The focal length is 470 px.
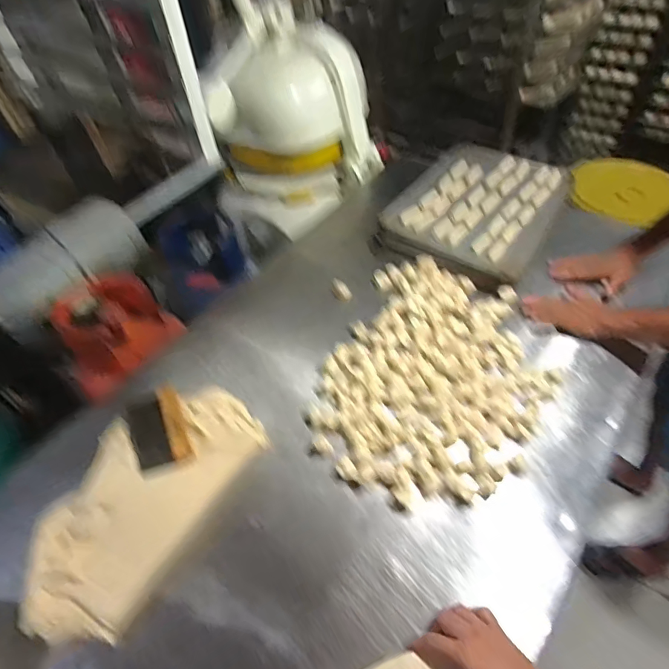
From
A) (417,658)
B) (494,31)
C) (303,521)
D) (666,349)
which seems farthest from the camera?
(494,31)

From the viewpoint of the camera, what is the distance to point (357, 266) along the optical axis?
1212 mm

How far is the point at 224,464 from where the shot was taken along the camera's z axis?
801mm

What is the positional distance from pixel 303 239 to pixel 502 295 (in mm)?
724

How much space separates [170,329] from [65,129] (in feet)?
2.393

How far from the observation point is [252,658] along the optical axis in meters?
0.634

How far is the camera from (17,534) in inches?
30.77

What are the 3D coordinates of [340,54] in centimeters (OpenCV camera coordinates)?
(1.8, -76.4, 129.3)

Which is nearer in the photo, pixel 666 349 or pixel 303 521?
pixel 303 521

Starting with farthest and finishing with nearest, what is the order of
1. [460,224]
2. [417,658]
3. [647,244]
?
[647,244] → [460,224] → [417,658]

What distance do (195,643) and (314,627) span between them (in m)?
0.166

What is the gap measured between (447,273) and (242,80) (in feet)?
2.562

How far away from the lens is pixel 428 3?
1546mm

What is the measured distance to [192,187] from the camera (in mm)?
750

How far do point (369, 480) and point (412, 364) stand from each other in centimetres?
25.4

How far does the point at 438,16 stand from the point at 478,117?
0.351 m

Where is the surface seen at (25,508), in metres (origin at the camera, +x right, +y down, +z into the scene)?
(-0.538, 0.303, 0.817)

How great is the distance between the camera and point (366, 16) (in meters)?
1.730

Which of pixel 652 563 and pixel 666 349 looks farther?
pixel 652 563

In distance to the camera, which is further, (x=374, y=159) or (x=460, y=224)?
(x=374, y=159)

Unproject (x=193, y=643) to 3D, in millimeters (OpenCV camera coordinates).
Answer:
(-196, 433, 649)

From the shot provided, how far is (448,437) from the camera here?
0.820 m

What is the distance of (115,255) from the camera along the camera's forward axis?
145.0 centimetres
